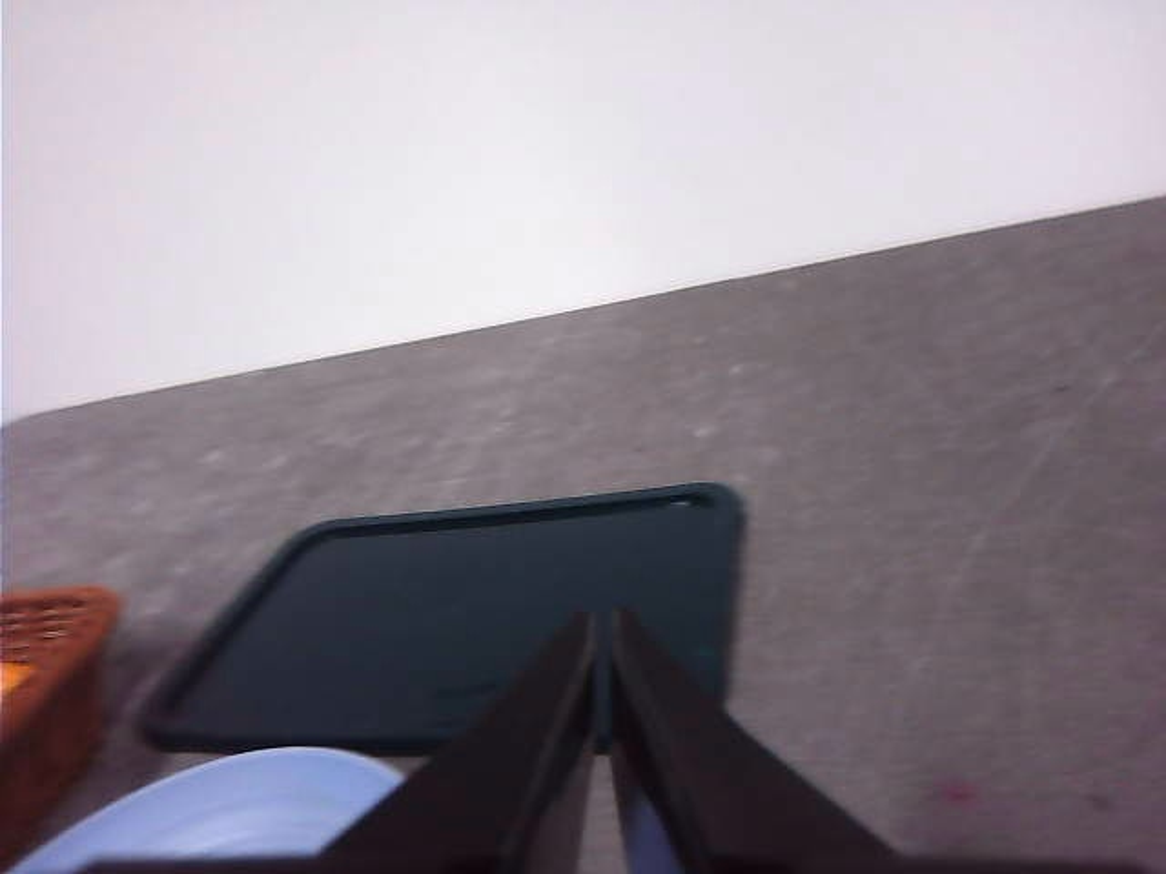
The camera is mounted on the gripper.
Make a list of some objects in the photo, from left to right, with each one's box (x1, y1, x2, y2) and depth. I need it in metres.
1. brown basket: [0, 586, 118, 869], 0.331 m
2. orange object: [0, 661, 35, 699], 0.358 m
3. light blue plate: [11, 747, 403, 874], 0.300 m
4. dark green tray: [142, 484, 742, 756], 0.380 m

